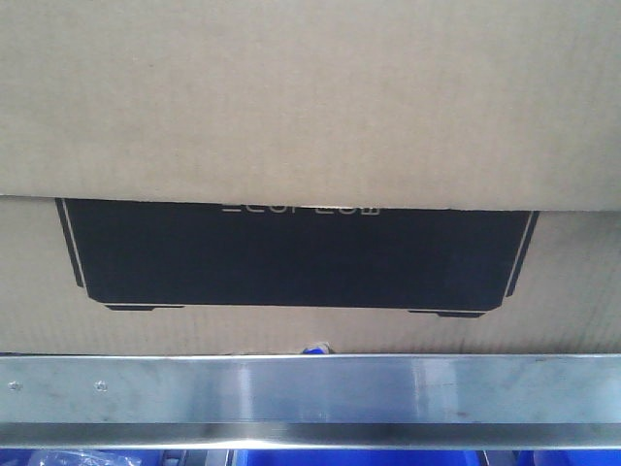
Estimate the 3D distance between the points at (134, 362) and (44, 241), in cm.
9.7
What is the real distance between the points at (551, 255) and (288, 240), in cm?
14.9
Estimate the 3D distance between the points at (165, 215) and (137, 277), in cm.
4.6
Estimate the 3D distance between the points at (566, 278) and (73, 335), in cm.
29.8
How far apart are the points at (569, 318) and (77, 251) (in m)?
0.293
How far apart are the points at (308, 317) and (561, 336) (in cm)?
16.0
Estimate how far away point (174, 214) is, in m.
0.252
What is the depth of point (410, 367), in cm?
30.6
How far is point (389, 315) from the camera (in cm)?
29.1
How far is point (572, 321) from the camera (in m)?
0.295
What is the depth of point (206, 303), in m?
0.283
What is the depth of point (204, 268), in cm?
27.1
